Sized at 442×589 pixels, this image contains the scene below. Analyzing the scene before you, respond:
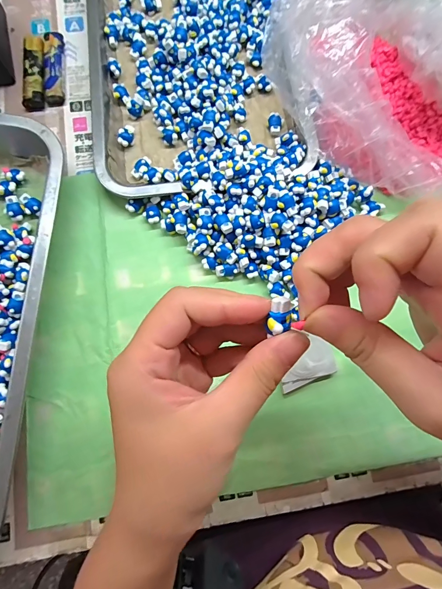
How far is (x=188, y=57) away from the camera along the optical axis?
0.316 metres

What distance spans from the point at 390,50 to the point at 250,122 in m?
0.159

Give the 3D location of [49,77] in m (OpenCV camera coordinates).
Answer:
(-0.173, -0.220, 0.325)

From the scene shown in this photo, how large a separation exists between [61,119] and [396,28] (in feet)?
1.155

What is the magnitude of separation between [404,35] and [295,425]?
15.24 inches

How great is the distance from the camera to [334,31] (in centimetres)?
25.2

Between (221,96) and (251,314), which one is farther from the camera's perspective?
(221,96)

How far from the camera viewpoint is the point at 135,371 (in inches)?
5.24

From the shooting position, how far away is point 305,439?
267mm

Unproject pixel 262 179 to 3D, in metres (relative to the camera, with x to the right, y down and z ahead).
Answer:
(0.036, -0.100, 0.279)

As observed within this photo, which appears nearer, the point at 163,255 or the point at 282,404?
the point at 282,404

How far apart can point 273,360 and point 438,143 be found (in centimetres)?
31.4

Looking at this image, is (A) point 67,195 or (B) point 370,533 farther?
(A) point 67,195

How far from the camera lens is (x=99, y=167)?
0.293 metres

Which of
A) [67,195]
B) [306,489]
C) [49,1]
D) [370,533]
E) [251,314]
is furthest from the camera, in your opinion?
[49,1]

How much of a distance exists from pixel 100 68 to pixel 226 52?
129 millimetres

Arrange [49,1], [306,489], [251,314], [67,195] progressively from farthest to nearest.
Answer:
[49,1] > [67,195] > [306,489] > [251,314]

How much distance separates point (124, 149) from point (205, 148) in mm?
84

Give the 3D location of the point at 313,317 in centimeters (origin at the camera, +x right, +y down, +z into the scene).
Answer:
(3.9, 1.0, 13.7)

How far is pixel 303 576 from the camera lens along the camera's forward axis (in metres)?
0.173

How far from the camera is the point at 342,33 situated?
0.251 meters

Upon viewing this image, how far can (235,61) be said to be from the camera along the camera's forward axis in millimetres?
346

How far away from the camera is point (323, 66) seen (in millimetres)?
260
